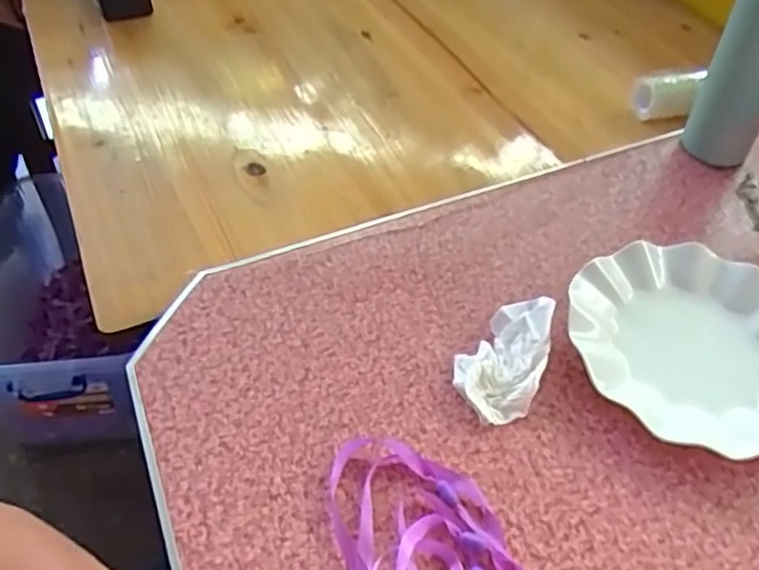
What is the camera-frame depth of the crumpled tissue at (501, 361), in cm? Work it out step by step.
Edges: (541, 296), (496, 426)
True size across the line of sight ≈ 9.9 cm
Size in pixels = sqrt((541 - 496)^2 + (426 - 296)^2) = 138 px
Focal length ≈ 680 px
Depth = focal length * true size / size in pixels = 680 * 9.9 / 138 = 48.8 cm
